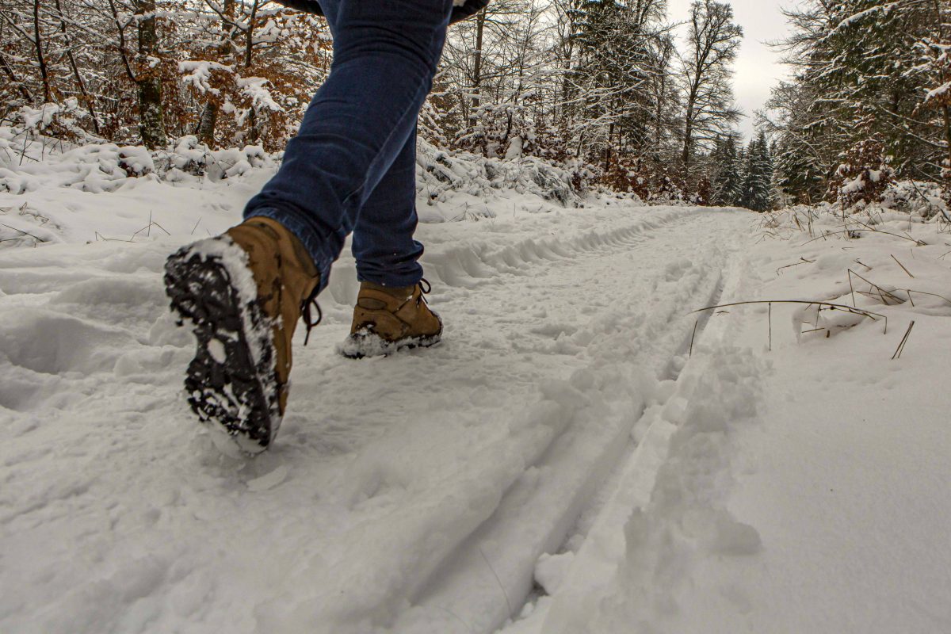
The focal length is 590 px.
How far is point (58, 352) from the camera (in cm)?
99.1
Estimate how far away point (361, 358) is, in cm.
110.1
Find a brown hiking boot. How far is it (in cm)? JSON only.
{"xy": [242, 325], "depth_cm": 79.2}
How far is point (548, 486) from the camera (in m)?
0.84
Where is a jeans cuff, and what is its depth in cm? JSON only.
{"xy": [303, 237], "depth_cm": 83.2}
